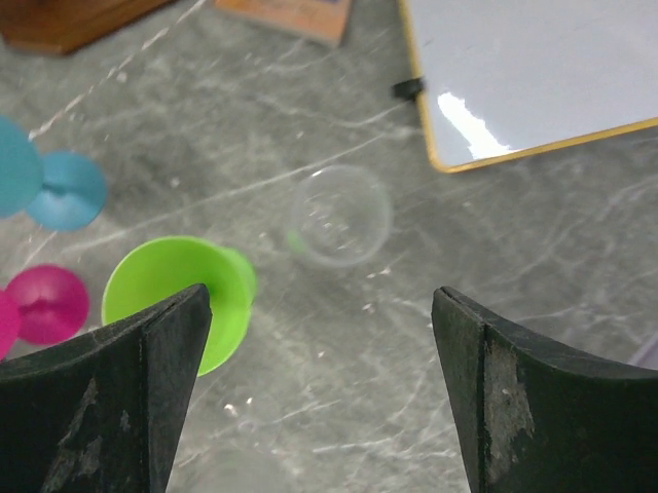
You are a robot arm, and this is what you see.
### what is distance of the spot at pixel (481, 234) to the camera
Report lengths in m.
0.436

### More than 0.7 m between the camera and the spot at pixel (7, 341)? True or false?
false

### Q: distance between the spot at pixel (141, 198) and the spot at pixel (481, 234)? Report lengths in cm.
35.0

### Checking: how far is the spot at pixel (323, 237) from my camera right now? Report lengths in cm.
24.3

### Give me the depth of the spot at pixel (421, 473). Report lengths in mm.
424

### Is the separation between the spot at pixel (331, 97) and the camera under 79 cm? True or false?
true

